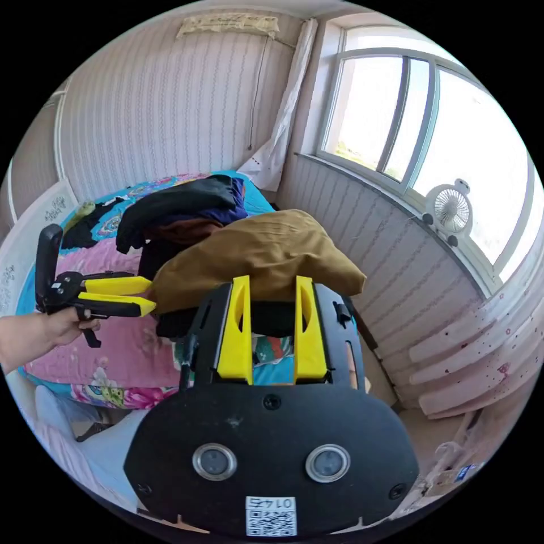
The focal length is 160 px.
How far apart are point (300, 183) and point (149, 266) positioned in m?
1.587

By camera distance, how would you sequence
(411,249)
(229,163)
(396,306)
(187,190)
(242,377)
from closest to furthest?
(242,377), (187,190), (411,249), (396,306), (229,163)

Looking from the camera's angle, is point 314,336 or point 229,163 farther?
point 229,163

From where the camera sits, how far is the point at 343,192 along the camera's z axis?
105.4cm

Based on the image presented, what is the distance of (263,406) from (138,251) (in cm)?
89.0

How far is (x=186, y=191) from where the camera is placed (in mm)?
326

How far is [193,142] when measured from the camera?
1205mm

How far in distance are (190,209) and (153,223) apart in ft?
0.337

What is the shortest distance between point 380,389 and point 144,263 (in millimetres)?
1785

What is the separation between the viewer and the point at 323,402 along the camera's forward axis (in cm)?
4.2

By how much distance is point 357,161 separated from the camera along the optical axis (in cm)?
100.7

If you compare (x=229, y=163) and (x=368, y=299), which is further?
(x=229, y=163)

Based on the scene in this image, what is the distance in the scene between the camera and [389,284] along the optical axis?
92.4 cm

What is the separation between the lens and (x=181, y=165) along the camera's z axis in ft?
4.354

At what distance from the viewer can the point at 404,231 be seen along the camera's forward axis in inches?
28.18

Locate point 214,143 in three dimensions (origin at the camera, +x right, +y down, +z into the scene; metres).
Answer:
(-0.626, -1.440, 1.295)

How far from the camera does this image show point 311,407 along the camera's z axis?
0.135 ft

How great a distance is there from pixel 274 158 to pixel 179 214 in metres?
1.600

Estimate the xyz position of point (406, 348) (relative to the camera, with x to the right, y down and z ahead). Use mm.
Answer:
(985, 526, 853)

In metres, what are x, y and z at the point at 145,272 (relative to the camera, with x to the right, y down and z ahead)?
(-0.403, -0.014, 0.412)

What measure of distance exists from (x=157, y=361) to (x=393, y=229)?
1283mm

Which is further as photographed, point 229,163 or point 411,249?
point 229,163

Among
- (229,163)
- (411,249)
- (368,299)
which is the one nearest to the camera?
(411,249)
